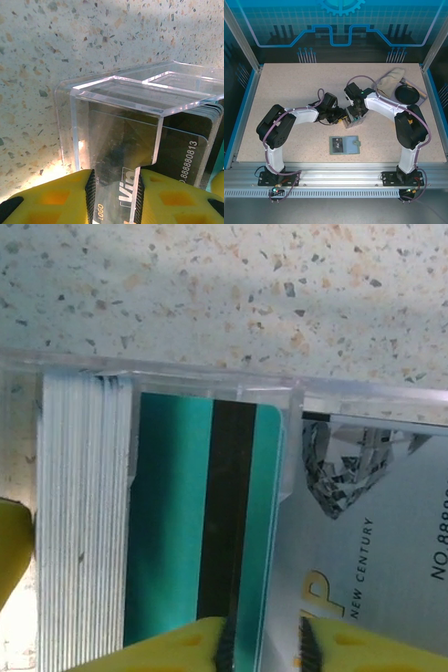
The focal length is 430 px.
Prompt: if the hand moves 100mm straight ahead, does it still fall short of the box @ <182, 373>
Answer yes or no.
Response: no

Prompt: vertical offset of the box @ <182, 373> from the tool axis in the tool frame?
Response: 41mm up

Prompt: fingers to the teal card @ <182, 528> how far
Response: 30mm

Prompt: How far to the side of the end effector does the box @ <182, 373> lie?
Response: 26mm to the left

